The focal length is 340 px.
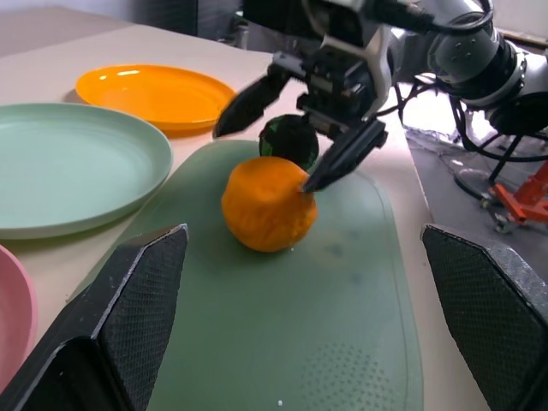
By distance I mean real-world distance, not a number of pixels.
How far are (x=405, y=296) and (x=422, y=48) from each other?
0.21 meters

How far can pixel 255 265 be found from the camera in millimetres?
239

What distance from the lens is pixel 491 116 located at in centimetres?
35.3

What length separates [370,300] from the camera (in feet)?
0.76

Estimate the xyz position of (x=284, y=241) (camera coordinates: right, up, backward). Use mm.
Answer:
(7, -24, -234)

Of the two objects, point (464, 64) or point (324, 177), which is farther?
point (464, 64)

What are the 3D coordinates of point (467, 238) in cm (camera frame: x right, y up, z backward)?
(4.6, -0.8, -7.9)

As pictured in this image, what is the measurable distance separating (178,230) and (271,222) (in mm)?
130

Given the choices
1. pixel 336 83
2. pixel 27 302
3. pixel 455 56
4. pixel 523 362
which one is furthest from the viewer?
pixel 455 56

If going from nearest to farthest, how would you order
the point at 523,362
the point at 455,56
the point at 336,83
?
the point at 523,362 → the point at 336,83 → the point at 455,56

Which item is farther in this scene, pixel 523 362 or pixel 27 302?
pixel 27 302

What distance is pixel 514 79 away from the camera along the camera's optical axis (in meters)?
0.31

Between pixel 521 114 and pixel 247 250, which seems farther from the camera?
pixel 521 114

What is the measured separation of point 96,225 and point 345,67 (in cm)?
19.8

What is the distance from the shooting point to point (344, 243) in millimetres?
276

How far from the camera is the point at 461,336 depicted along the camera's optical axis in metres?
0.08

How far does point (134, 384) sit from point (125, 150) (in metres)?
0.29

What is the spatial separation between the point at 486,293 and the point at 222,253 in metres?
0.19

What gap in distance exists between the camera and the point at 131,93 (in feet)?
1.43

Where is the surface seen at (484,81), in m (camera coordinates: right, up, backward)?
(0.197, 0.118, -0.314)

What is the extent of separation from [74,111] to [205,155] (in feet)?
0.44

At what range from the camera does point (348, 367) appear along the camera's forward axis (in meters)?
0.19

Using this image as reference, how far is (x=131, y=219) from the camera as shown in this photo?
0.825ft
